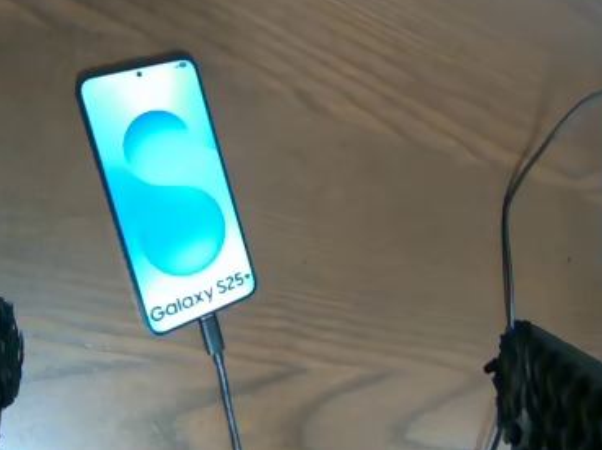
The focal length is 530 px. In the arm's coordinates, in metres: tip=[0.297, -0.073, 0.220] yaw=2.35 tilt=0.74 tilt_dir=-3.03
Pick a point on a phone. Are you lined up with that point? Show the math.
Phone: pixel (141, 95)
Going straight down, the gripper lands at: (53, 261)
Offset right in the image ≈ 0.043 m
Offset up in the image ≈ 0.096 m
Image right, in the arm's axes = (cos(yaw), sin(yaw)) = (cos(2.35), sin(2.35)) = (-0.703, 0.711)
Image up, in the arm's axes = (-sin(yaw), cos(yaw)) = (-0.711, -0.703)
Move = offset right × image right + offset up × image up = 0.043 × (-0.703, 0.711) + 0.096 × (-0.711, -0.703) = (-0.098, -0.037) m
Goal = tip + move = (0.297, -0.073) + (-0.098, -0.037) = (0.199, -0.110) m
Distance to move = √((-0.098)² + (-0.037)²) = 0.105 m
Lined up (within 0.02 m)? 0.105 ≥ 0.02, so no
